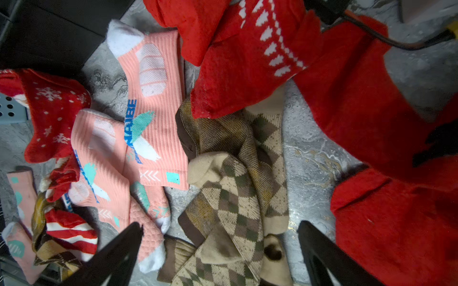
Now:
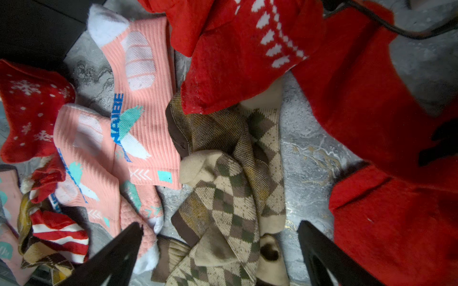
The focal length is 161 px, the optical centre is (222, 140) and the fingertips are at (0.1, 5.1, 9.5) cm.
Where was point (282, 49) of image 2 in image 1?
[284, 59]
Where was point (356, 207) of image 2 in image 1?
[356, 208]
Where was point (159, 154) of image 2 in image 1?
[168, 156]
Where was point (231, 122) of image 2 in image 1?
[237, 126]
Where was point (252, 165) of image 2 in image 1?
[256, 166]
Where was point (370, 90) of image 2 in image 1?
[366, 97]
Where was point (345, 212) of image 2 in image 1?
[346, 213]
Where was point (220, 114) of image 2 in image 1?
[226, 119]
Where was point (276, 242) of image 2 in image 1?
[280, 243]
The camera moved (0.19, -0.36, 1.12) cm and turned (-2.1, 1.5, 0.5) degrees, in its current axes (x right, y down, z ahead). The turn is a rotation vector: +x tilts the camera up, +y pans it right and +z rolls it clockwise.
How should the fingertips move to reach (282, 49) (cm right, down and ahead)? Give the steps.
Same point in image 1: (284, 59)
Lens distortion: small
With the camera's turn undone = (284, 59) rotated by (2.1, -1.5, -0.5) degrees = (280, 52)
Shift in y = 52 − 49 = 3 px, too small to triangulate
Estimated depth ≈ 12.8 cm
Right of the camera ≈ 4.8 cm
Down from the camera ≈ -6.8 cm
From the fingertips = (right, down, depth) − fingertips = (4.8, -6.8, 12.8) − (0.1, 5.1, 9.5) = (4.7, -11.9, 3.3) cm
Would closing now pinch that exact spot? no
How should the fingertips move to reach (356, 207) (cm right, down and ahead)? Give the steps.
Same point in image 1: (356, 208)
Lens distortion: small
With the camera's turn undone = (356, 208) rotated by (2.1, -1.5, -0.5) degrees = (348, 199)
Shift in x = 348 − 356 = -8 px, too small to triangulate
Estimated depth ≈ 14.6 cm
Right of the camera ≈ 12.2 cm
Down from the camera ≈ 5.7 cm
From the fingertips = (right, down, depth) − fingertips = (12.2, 5.7, 14.6) − (0.1, 5.1, 9.5) = (12.1, 0.6, 5.1) cm
Would closing now pinch that exact spot? no
